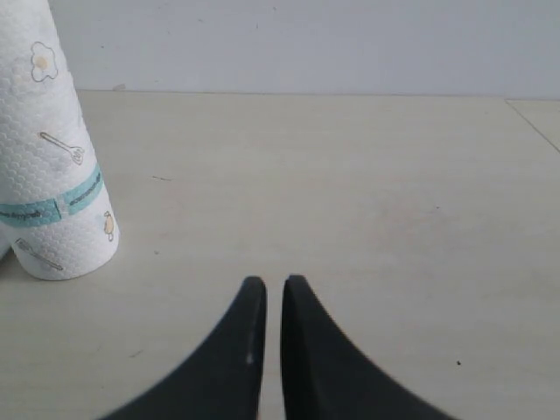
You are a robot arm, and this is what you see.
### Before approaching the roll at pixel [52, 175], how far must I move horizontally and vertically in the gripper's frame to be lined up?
left by 155 mm; down by 24 mm

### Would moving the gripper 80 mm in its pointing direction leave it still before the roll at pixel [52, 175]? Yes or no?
yes

